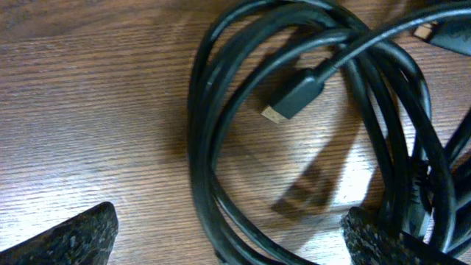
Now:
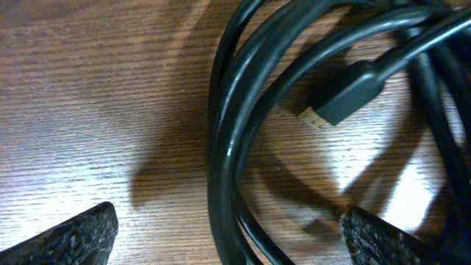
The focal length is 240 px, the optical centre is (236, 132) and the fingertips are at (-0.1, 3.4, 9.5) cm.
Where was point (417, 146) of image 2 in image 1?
[356, 135]
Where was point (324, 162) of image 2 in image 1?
[284, 150]
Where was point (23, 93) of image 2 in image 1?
[25, 98]
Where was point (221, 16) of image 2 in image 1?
[196, 33]
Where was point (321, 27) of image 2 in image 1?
[276, 42]
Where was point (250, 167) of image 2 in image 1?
[224, 156]
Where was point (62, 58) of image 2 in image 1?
[61, 68]
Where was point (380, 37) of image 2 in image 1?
[320, 49]
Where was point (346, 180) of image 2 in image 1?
[304, 164]
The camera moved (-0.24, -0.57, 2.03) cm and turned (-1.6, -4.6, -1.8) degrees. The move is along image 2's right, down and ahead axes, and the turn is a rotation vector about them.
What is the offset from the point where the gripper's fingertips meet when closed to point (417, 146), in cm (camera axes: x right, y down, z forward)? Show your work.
Match in image 1: (356, 135)
Lens distortion: small
Corrected for the turn = (356, 135) rotated by (1.6, 4.6, 1.8) degrees = (381, 133)
Shift in x = 381 - 417 = -36 px
Pixels from centre = 381 - 236 = 145 px
Depth = (focal length × move right - pixels from centre × move ahead) / shift = (240 × (-0.24) - 145 × 2.03) / (-36) = (-57.6 - 294.35) / (-36) = -351.95 / (-36) = 9.8 cm
Right of the camera = (x - centre x) × depth / focal length = (417 - 236) × 9.8 / 240 = 7.4 cm
Down from the camera = (y - centre y) × depth / focal length = (146 - 132) × 9.8 / 240 = 0.6 cm
From the fingertips = (right, down, depth) - fingertips = (7.4, 0.6, 9.8) - (-0.1, 3.4, 9.5) = (7.5, -2.8, 0.3) cm
Between the fingers? no
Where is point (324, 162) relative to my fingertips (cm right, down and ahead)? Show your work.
Match in image 1: (284, 150)
Lens distortion: small
Corrected for the turn = (284, 150) rotated by (1.6, 4.6, 1.8) degrees = (304, 145)
Shift in x = 304 - 324 = -20 px
Pixels from centre = 304 - 236 = 68 px
Depth = (focal length × move right - pixels from centre × move ahead) / shift = (240 × (-0.24) - 68 × 2.03) / (-20) = (-57.6 - 138.04) / (-20) = -195.64 / (-20) = 9.8 cm
Right of the camera = (x - centre x) × depth / focal length = (324 - 236) × 9.8 / 240 = 3.6 cm
Down from the camera = (y - centre y) × depth / focal length = (162 - 132) × 9.8 / 240 = 1.2 cm
From the fingertips = (right, down, depth) - fingertips = (3.6, 1.2, 9.8) - (-0.1, 3.4, 9.5) = (3.7, -2.2, 0.3) cm
Between the fingers? no
